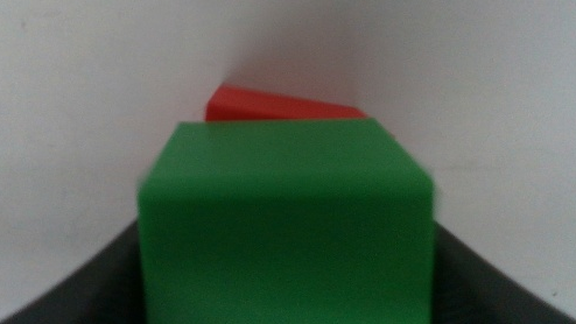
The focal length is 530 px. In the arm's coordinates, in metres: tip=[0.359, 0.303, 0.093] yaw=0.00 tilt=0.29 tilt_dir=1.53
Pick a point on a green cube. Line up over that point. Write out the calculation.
Green cube: pixel (282, 222)
Where the gripper would land: (279, 261)
Offset right in the picture ~ -0.002 m
Offset up in the picture ~ 0.017 m
Picture right, in the arm's axes = (cos(yaw), sin(yaw)) = (cos(0.00), sin(0.00)) = (1.000, 0.000)
Picture up, in the arm's axes = (-sin(yaw), cos(yaw)) = (0.000, 1.000)
Move = offset right * picture right + offset up * picture up = -0.002 * (1.000, 0.000) + 0.017 * (0.000, 1.000) = (-0.002, 0.017) m
New position = tip + move = (0.359, 0.303) + (-0.002, 0.017) = (0.357, 0.320) m
Length of the move = sqrt((-0.002)**2 + 0.017**2) = 0.017 m
Lined up before the move (within 0.02 m)? 0.017 < 0.02, so yes
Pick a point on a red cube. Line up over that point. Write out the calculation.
Red cube: pixel (278, 106)
Where the gripper would land: (279, 261)
Offset right in the picture ~ 0.002 m
Offset up in the picture ~ 0.033 m
Picture right, in the arm's axes = (cos(yaw), sin(yaw)) = (cos(0.00), sin(0.00)) = (1.000, 0.000)
Picture up, in the arm's axes = (-sin(yaw), cos(yaw)) = (0.000, 1.000)
Move = offset right * picture right + offset up * picture up = 0.002 * (1.000, 0.000) + 0.033 * (0.000, 1.000) = (0.002, 0.033) m
New position = tip + move = (0.359, 0.303) + (0.002, 0.033) = (0.361, 0.336) m
Length of the move = sqrt(0.002**2 + 0.033**2) = 0.033 m
Lined up before the move (within 0.02 m)? 0.033 >= 0.02, so no
